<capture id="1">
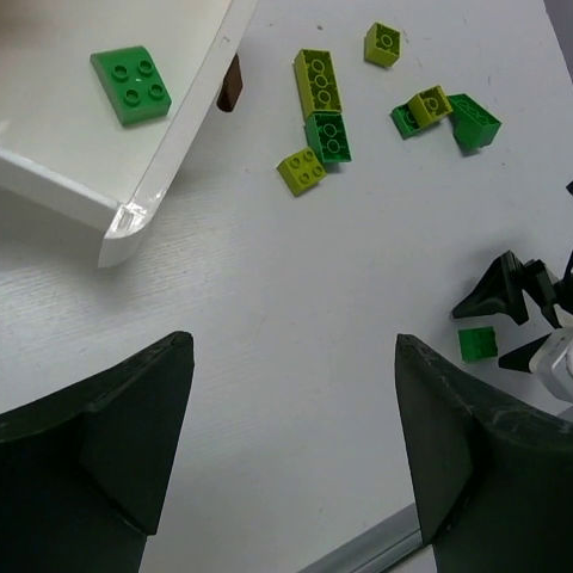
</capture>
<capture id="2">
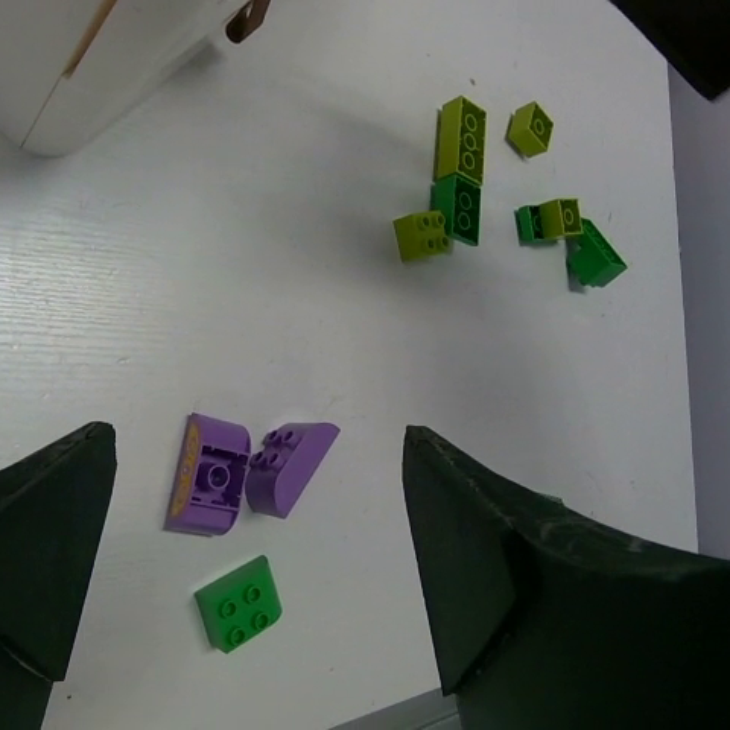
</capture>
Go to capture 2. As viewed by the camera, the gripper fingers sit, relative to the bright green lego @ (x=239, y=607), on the right.
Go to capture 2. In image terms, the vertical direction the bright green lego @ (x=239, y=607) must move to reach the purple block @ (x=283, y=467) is up.
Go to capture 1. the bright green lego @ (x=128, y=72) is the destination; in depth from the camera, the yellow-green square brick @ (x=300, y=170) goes closer
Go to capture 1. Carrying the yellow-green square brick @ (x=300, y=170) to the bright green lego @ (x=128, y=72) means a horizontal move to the left in the frame.
